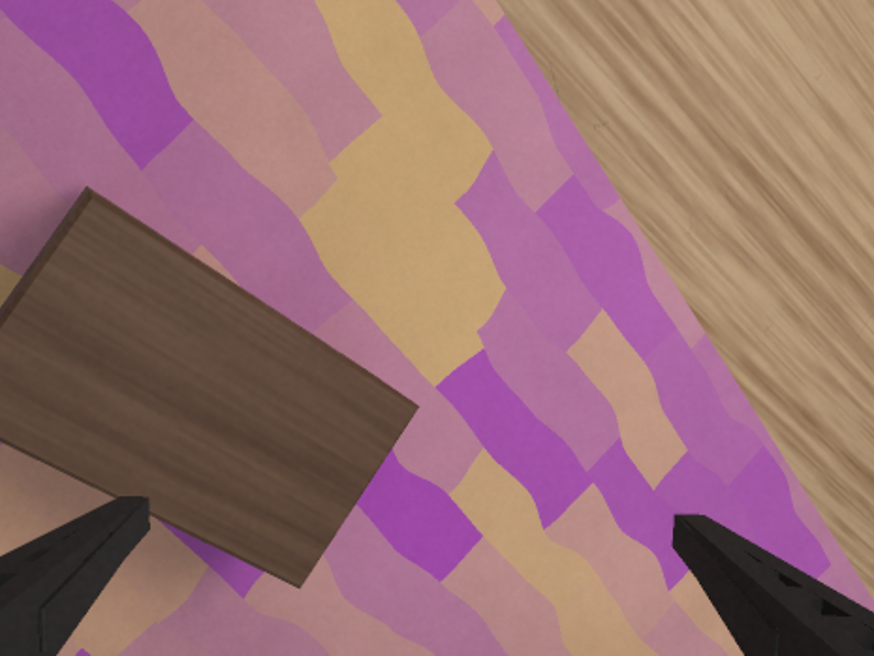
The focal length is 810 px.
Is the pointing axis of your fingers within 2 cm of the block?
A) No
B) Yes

A)

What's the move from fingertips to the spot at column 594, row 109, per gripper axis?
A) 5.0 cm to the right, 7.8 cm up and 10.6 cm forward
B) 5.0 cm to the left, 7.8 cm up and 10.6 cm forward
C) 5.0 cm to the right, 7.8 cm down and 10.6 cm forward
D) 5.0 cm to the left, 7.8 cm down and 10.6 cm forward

A)

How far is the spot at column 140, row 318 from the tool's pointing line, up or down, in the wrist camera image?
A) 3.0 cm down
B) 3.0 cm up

B)

